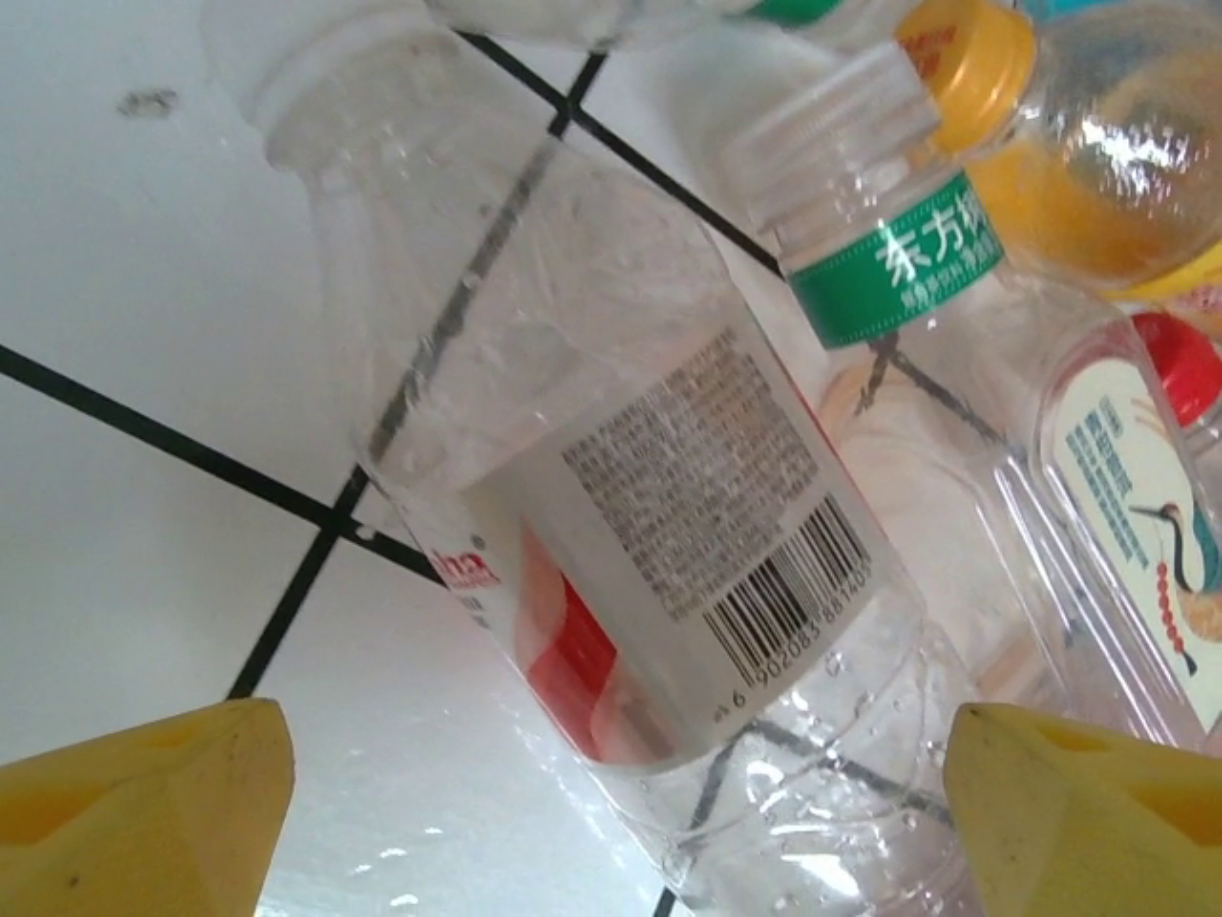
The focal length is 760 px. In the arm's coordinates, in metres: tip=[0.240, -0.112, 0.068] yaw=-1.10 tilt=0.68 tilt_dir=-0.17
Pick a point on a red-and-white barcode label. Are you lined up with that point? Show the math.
Red-and-white barcode label: at (631, 518)
Where the gripper would land, going straight down: (576, 713)
Offset right in the picture: about 0.002 m
Offset up in the picture: about 0.027 m
Picture right, in the arm's axes = (cos(yaw), sin(yaw)) = (cos(-1.10), sin(-1.10)) = (0.454, -0.891)
Picture up, in the arm's axes = (-sin(yaw), cos(yaw)) = (0.891, 0.454)
Move = offset right * picture right + offset up * picture up = 0.002 * (0.454, -0.891) + 0.027 * (0.891, 0.454) = (0.025, 0.010) m
Target = tip + move = (0.240, -0.112) + (0.025, 0.010) = (0.265, -0.102) m
Distance to move = sqrt(0.025^2 + 0.010^2) = 0.027 m
Lined up (within 0.02 m)? 0.027 >= 0.02, so no
